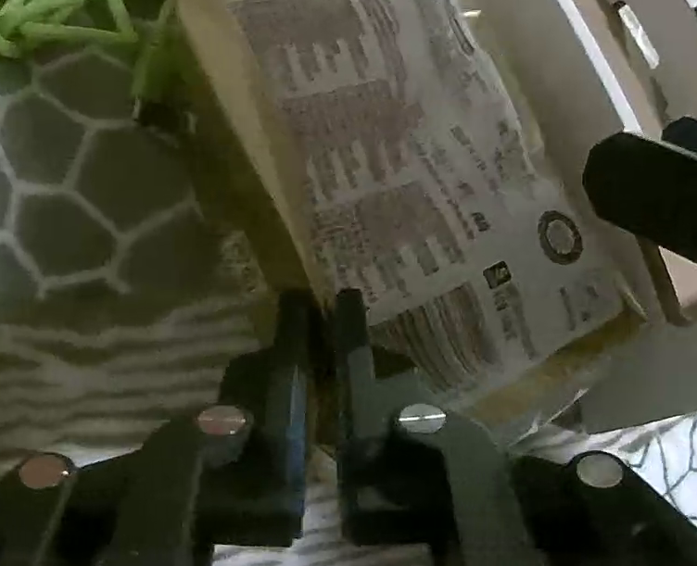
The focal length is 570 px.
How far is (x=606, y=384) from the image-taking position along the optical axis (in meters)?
0.182

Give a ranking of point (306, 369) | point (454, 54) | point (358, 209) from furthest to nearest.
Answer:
point (454, 54)
point (358, 209)
point (306, 369)

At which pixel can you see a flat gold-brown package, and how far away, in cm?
[397,160], 13.6 cm

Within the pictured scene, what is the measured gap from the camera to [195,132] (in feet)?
0.475

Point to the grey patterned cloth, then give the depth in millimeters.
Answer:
(63, 160), 148 millimeters

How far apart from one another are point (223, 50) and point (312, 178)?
1.49 inches

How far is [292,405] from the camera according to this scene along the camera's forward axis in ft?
0.291

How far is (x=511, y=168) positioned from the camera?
146 millimetres

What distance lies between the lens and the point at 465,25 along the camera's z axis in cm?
15.6

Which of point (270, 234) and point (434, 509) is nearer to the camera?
point (434, 509)

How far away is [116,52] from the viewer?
16.4cm

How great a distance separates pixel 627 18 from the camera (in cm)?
32.2

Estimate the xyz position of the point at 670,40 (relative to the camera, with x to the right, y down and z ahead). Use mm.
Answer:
(202, -138, 289)

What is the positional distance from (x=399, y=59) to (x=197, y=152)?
60mm

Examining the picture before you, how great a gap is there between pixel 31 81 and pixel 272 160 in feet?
0.298

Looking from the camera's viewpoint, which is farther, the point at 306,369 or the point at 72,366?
the point at 72,366

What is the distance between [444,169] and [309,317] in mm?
53

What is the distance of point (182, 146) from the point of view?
0.162 m

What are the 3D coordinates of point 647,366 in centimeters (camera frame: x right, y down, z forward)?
(9.5, 3.1, 16.6)
